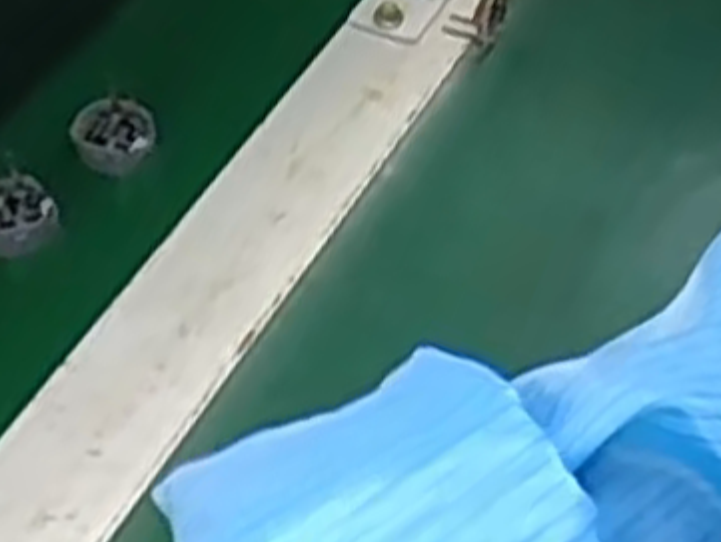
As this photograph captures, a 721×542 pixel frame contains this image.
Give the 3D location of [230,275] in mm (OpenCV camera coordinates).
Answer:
(-43, 1, 508)

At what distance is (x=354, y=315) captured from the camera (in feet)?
1.63

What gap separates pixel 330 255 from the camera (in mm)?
506

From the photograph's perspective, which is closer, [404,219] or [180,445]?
[180,445]

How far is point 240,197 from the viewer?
1.751ft

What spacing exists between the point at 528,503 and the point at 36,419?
0.21 meters

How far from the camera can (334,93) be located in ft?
1.81

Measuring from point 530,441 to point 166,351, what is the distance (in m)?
0.20

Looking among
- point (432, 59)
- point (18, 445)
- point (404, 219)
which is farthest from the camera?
point (432, 59)

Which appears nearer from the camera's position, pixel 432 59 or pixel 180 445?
pixel 180 445

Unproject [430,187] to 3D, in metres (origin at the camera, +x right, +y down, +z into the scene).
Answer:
(0.025, -0.029, 0.524)

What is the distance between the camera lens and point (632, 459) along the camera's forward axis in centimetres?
34.5

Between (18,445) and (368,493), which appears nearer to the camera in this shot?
(368,493)

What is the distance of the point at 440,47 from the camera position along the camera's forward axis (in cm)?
57.3

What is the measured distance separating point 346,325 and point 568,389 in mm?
158

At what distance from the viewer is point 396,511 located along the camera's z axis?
1.008ft

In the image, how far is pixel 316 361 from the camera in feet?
1.59

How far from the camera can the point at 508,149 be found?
0.54 m

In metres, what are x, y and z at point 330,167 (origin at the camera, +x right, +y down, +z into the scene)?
(-0.011, -0.038, 0.543)

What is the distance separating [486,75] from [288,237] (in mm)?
106

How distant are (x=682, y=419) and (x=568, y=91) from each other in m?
0.27

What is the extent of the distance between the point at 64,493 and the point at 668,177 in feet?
0.77

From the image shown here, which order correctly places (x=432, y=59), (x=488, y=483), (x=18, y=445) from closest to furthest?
(x=488, y=483) < (x=18, y=445) < (x=432, y=59)
